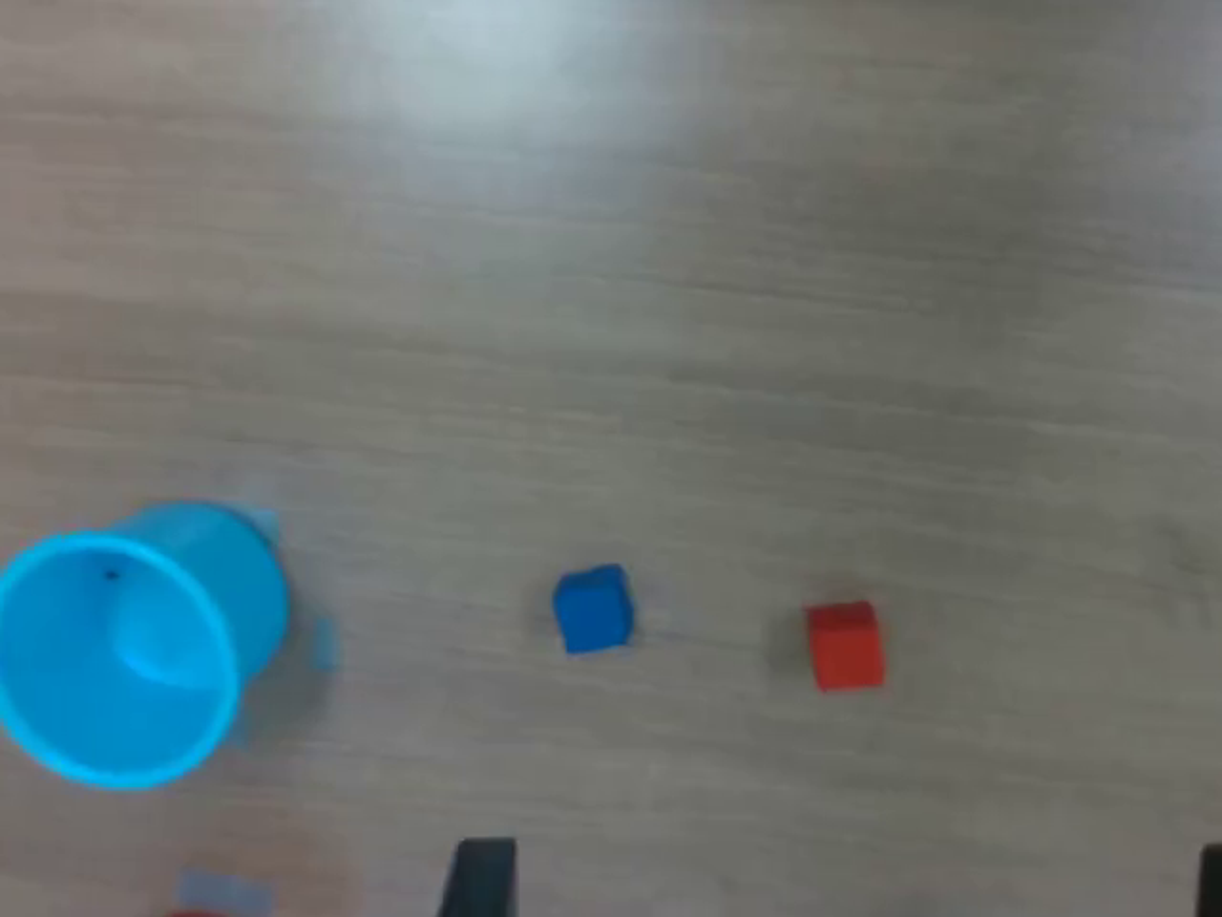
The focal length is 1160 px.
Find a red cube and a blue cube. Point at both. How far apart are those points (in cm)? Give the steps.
Red cube: pixel (846, 642), depth ≈ 44.8 cm
Blue cube: pixel (594, 612), depth ≈ 45.6 cm
Difference across the image ≈ 9.7 cm
Depth difference = 45.6 - 44.8 = 0.8 cm
Total distance = sqrt(difference across the image^2 + depth difference^2) = sqrt(9.7^2 + 0.8^2) = 9.7 cm
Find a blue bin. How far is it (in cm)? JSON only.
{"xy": [123, 639], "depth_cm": 49.9}
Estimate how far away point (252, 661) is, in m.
0.45
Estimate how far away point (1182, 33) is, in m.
0.41
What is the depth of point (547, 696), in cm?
49.4
